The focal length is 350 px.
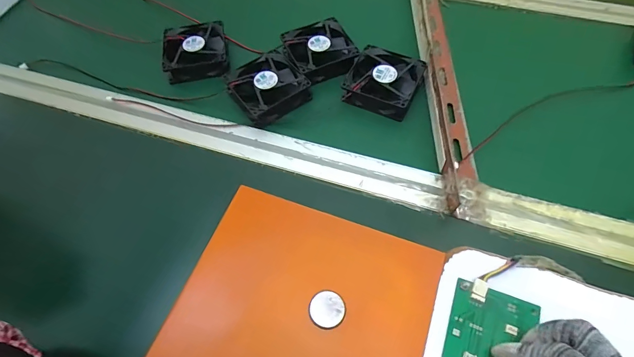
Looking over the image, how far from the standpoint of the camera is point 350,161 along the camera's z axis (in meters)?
0.384

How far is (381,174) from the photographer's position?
0.374m

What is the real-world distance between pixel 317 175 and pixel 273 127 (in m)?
0.096

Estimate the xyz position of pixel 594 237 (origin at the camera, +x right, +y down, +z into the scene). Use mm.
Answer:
(259, 55, 331)

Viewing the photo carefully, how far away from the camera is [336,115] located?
17.71 inches

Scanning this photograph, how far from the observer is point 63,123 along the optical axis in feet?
2.319

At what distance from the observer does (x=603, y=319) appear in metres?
0.280

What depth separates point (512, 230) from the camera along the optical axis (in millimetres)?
336

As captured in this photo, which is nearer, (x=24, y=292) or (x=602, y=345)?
(x=602, y=345)

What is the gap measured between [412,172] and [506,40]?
283 millimetres

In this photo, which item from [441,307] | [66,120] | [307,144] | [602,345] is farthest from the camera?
[66,120]

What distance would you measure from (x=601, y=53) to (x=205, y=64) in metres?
0.531

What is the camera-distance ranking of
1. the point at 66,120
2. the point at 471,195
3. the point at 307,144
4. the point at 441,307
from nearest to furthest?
the point at 441,307, the point at 471,195, the point at 307,144, the point at 66,120

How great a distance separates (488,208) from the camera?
1.143 ft

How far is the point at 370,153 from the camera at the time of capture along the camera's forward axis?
1.545 ft

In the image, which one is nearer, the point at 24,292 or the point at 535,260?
the point at 535,260

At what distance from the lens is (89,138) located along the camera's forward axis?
0.765m

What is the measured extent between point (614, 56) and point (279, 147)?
46.9 cm

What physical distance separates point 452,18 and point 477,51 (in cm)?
5.9

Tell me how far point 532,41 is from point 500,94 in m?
0.079

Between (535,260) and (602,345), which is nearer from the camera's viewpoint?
(602,345)

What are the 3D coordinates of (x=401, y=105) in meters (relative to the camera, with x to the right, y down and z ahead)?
(0.094, -0.081, 0.392)

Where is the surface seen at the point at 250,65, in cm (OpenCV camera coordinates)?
(-8.4, -14.4, 45.1)
